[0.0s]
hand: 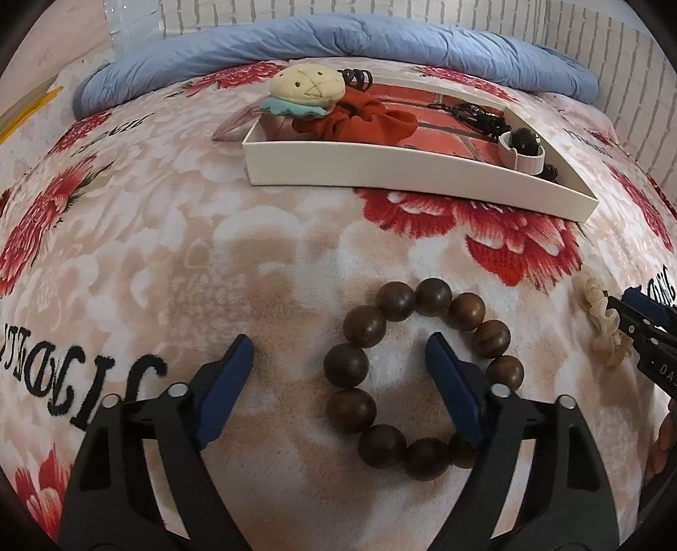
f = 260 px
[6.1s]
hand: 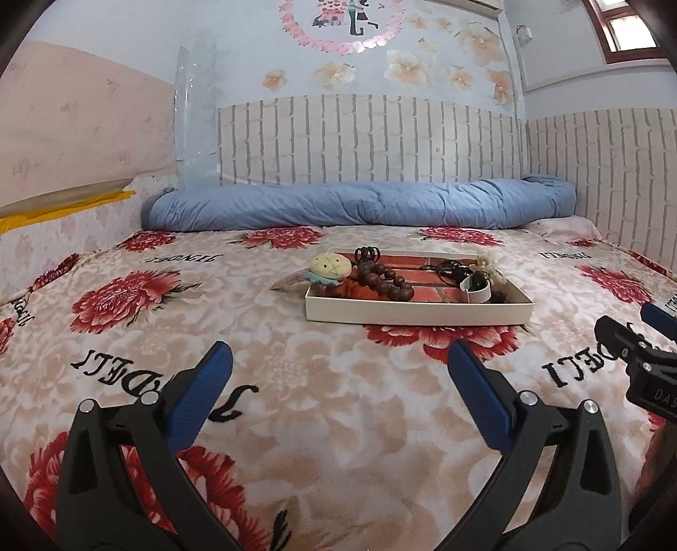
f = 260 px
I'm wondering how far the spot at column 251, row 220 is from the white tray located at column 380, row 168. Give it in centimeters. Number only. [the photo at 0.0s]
9
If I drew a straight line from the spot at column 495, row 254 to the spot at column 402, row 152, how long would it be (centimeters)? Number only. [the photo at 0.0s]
9
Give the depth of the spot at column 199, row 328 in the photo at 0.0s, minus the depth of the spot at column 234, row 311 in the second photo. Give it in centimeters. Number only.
-24
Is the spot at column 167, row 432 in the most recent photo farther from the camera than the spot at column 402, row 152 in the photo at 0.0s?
no
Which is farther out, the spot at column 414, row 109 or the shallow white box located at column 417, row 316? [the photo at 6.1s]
spot at column 414, row 109
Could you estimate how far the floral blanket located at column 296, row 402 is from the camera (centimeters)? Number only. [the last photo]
21
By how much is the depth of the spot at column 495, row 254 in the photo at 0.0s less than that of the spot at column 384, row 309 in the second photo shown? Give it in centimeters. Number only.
17
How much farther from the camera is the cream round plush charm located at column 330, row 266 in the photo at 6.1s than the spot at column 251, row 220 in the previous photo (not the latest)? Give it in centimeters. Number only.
20
